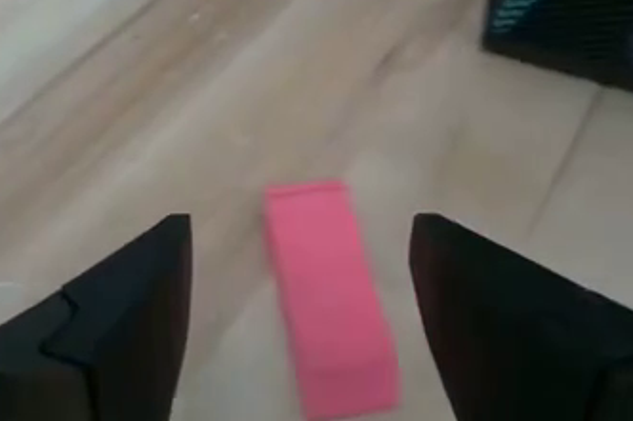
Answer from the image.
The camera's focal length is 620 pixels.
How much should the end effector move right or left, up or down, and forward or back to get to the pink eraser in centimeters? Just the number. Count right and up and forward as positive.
(0.9, -3.0, 1.1)
